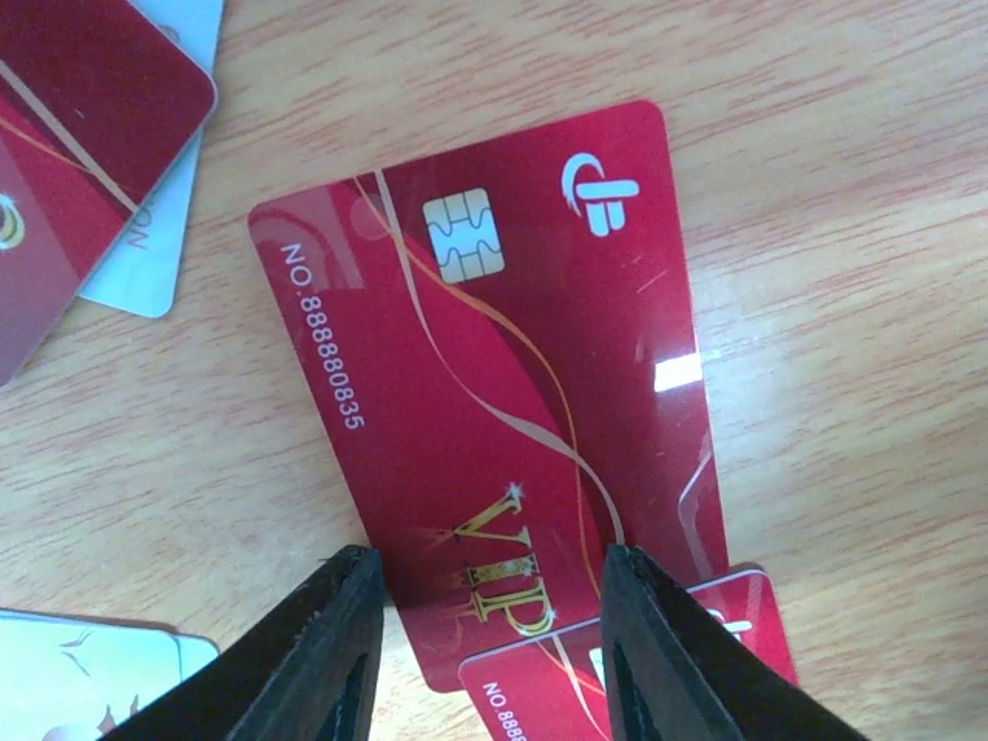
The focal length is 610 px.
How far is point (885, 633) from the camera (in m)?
0.10
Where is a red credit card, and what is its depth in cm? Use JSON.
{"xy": [482, 297], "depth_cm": 8.1}
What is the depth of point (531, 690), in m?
0.10
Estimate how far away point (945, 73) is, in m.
0.07
